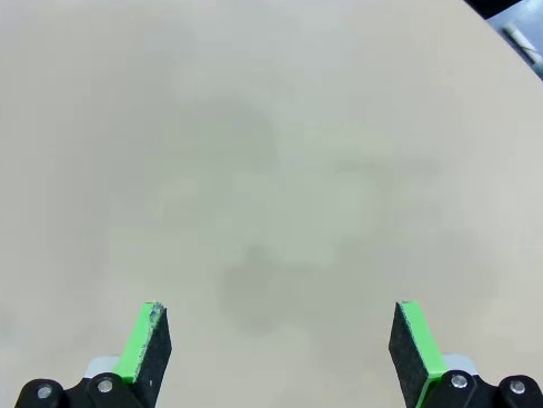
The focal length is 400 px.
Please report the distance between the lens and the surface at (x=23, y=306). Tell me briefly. Approximately 9 inches.
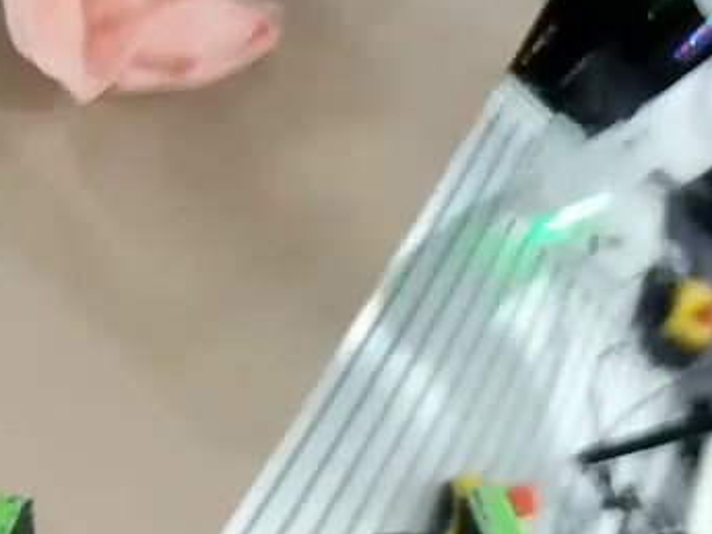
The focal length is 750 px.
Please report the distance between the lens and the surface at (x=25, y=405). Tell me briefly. Approximately 19 inches.
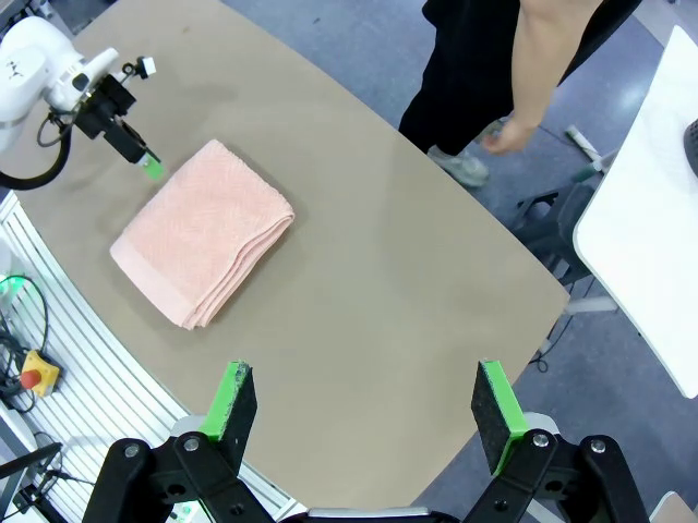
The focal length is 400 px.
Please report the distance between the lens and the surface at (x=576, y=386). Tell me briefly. Approximately 64 inches.
